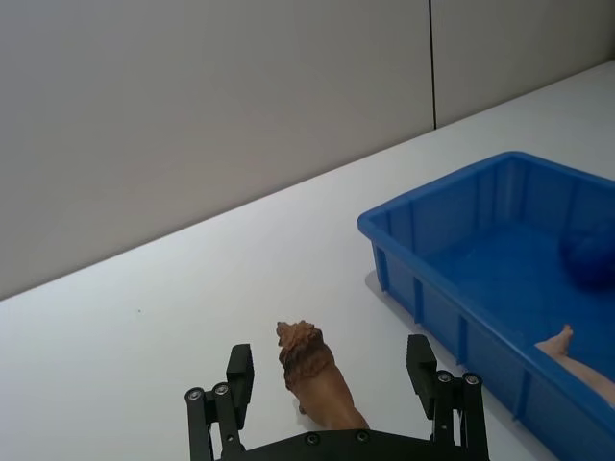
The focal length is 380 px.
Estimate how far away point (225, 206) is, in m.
0.52
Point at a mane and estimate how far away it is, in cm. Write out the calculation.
Location: (304, 348)
Endpoints: (281, 364), (323, 340)
Size in the image = √((323 − 281)² + (364 − 340)²) = 48 px
Actual size ≈ 2.6 cm
Depth = focal length × actual size / size in the image = 380 × 2.6 / 48 = 20.6 cm
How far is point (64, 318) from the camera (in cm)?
38.0
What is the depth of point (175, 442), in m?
0.24
